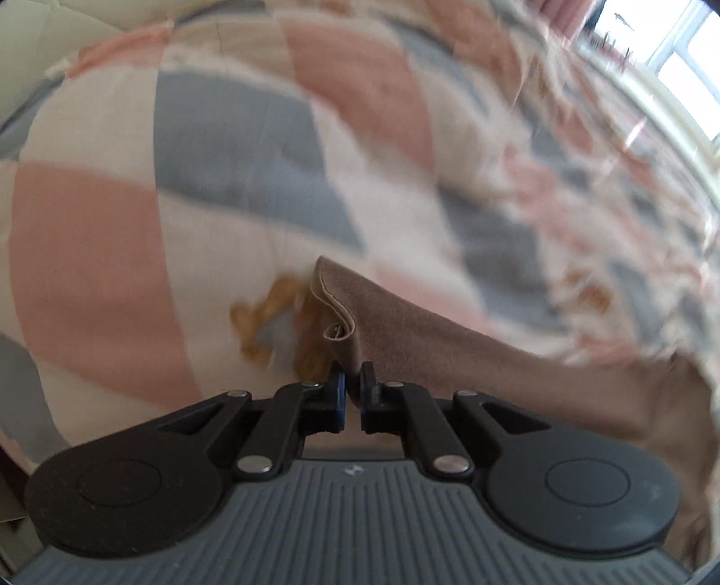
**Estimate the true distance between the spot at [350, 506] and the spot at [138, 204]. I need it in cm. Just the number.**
18

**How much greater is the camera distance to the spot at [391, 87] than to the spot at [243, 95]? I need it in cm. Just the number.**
8

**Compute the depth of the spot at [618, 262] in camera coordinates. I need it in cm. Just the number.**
38

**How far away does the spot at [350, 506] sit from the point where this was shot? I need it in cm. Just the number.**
5

